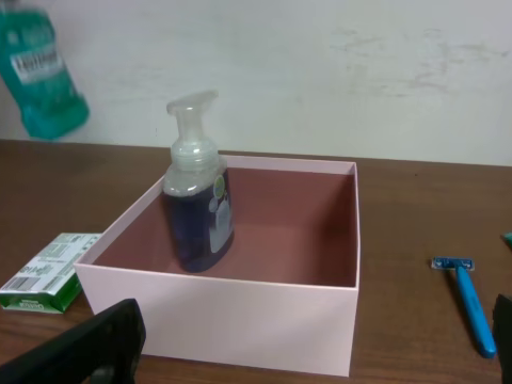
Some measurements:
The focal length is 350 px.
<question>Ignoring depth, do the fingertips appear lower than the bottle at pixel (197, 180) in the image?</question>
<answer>Yes.</answer>
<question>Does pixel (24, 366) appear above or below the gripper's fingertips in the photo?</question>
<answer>Below.</answer>
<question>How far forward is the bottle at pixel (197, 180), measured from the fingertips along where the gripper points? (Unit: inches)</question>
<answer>8.5 inches.</answer>
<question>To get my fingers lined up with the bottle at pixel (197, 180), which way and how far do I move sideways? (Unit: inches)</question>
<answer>Left 4.0 inches.</answer>
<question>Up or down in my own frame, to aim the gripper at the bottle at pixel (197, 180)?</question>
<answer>Down.</answer>
